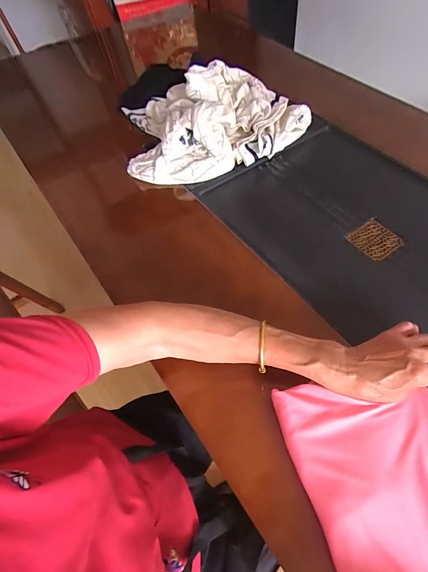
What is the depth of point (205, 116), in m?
0.549
